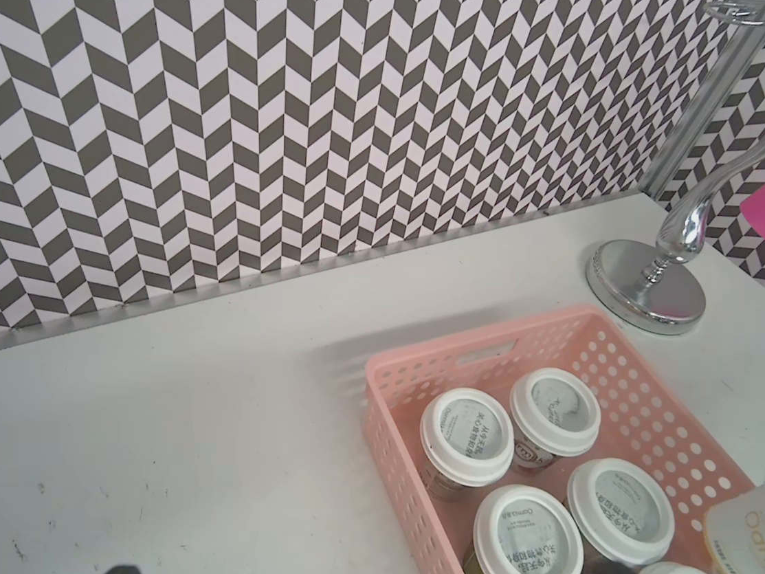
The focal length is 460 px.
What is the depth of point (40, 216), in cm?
39.5
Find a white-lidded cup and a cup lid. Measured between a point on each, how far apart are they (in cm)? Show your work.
White-lidded cup: pixel (554, 405), depth ≈ 39.5 cm
Cup lid: pixel (526, 536), depth ≈ 31.6 cm
Gap across the image ≈ 8.8 cm
Depth gap = 39.5 − 31.6 = 7.9 cm
Straight-line distance = √(gap across the image² + depth gap²) = √(8.8² + 7.9²) = 11.8 cm
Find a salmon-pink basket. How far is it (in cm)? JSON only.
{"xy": [572, 339], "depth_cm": 47.4}
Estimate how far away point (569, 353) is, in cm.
48.4
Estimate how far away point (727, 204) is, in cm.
76.6
